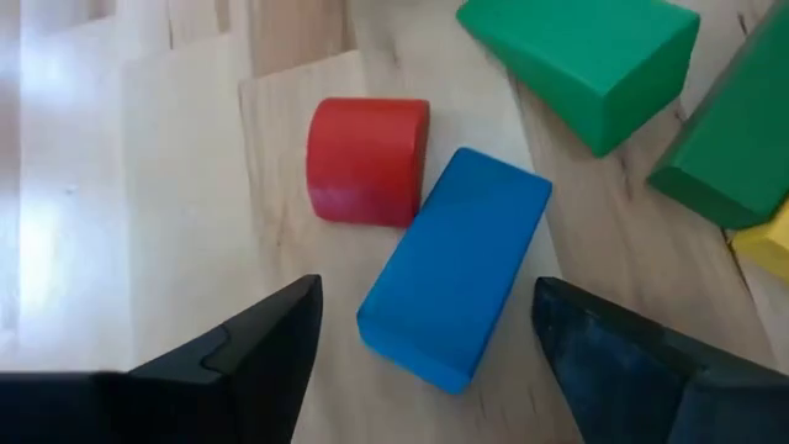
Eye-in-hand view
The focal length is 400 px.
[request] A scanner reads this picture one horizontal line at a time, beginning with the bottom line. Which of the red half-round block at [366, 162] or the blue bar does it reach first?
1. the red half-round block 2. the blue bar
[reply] 2. the blue bar
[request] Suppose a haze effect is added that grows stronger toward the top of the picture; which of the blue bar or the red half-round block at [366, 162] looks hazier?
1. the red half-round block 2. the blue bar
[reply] 1. the red half-round block
